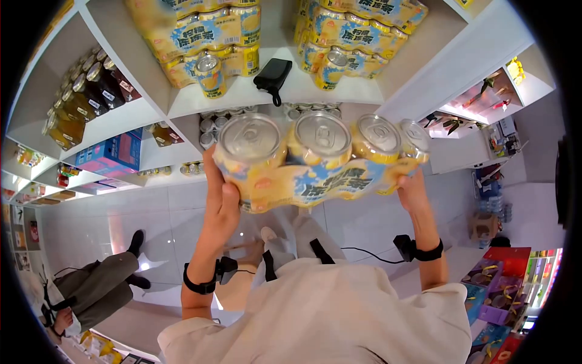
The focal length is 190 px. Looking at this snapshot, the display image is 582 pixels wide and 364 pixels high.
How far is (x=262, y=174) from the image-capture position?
0.152 metres

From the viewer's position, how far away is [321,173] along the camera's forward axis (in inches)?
6.48

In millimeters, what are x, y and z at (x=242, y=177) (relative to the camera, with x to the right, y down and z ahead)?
(-36, -4, 148)

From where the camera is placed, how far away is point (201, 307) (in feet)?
0.918

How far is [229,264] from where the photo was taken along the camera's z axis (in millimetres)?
304

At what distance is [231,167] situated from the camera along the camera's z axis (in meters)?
0.145

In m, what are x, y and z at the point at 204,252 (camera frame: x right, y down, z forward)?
(-0.108, 0.093, 0.218)

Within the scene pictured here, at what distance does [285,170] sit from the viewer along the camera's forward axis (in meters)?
0.160

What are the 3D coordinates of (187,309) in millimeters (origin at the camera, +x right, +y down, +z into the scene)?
(-194, 248, 265)

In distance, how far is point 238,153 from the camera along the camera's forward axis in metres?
0.143

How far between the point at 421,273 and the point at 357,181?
0.973ft

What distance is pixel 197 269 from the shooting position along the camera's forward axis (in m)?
0.237

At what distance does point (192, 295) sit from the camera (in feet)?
0.889
